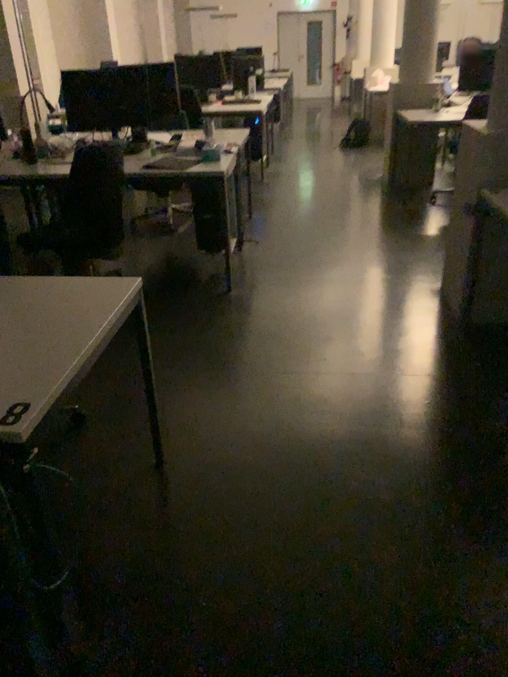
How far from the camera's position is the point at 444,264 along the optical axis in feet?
12.2

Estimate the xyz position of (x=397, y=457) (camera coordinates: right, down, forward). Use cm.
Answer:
(53, 46, 207)

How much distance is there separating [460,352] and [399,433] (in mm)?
740

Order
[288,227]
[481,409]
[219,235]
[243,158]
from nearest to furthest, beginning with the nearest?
[481,409], [219,235], [243,158], [288,227]

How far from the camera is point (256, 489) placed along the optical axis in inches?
76.7

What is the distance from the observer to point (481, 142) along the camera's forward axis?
2.70 meters

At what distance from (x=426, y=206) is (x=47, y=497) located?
169 inches

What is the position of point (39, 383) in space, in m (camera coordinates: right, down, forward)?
(-0.47, 0.11, 1.24)

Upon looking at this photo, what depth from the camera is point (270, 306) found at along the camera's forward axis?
3.27 meters

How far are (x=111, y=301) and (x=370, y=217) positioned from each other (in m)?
3.52

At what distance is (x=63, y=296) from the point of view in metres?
1.67

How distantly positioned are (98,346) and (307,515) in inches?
35.8

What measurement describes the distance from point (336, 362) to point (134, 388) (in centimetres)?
94

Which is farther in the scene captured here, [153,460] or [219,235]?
[219,235]

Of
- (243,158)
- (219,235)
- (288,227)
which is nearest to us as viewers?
(219,235)

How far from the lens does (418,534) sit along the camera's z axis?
1750 mm

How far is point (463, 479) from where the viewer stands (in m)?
1.96

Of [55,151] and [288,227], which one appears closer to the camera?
[55,151]

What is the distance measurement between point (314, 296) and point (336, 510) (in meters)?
1.72

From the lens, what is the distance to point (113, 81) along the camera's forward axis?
369 centimetres

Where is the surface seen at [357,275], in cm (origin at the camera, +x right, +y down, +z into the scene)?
(67, -36, 364)

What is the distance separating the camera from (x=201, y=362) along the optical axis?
2.74 metres

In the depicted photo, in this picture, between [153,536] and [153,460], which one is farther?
[153,460]
